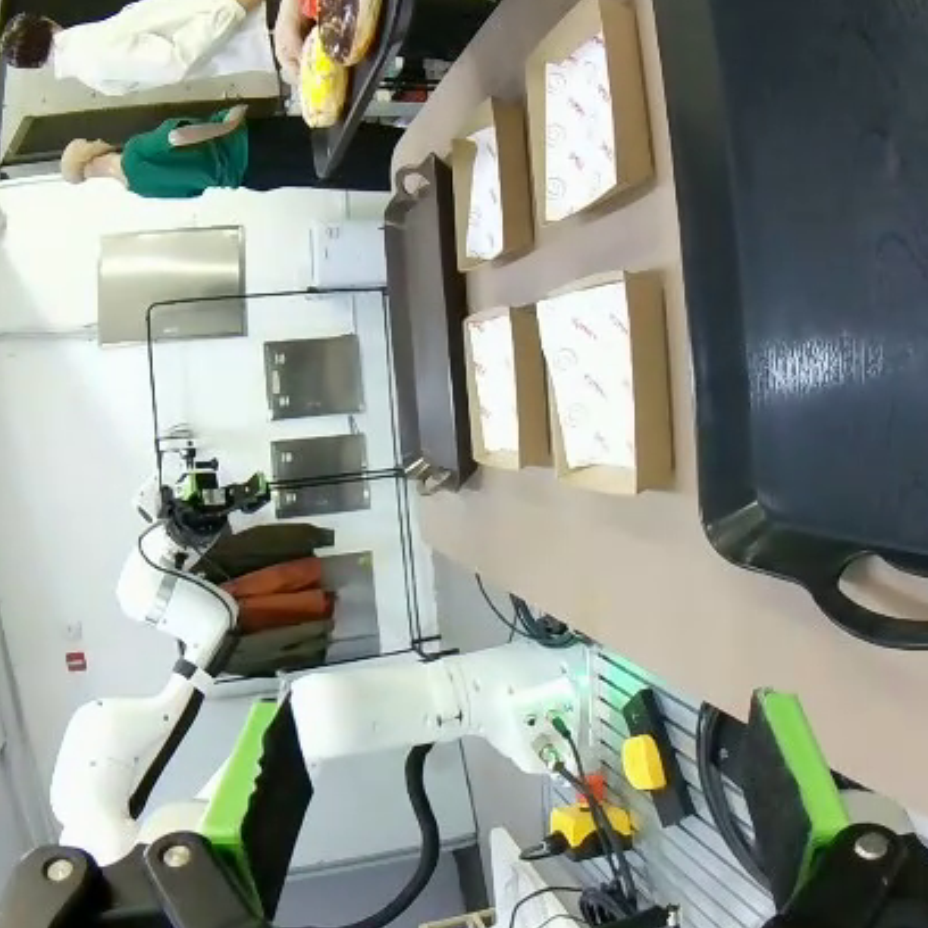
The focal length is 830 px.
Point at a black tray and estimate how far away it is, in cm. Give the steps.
Position in the image: (424, 283)
Edge pixels: (419, 165), (436, 485)
Apparent size = sqrt((436 - 419)**2 + (485 - 165)**2) = 320 px
Actual size ~ 40.0 cm
Depth = focal length * actual size / apparent size = 830 * 40.0 / 320 = 103.8 cm
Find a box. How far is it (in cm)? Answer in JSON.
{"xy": [597, 17], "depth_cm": 50.3}
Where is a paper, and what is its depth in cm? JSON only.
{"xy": [581, 171], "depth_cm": 56.5}
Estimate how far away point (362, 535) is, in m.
4.07
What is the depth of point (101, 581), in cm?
367.1
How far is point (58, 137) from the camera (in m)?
3.51
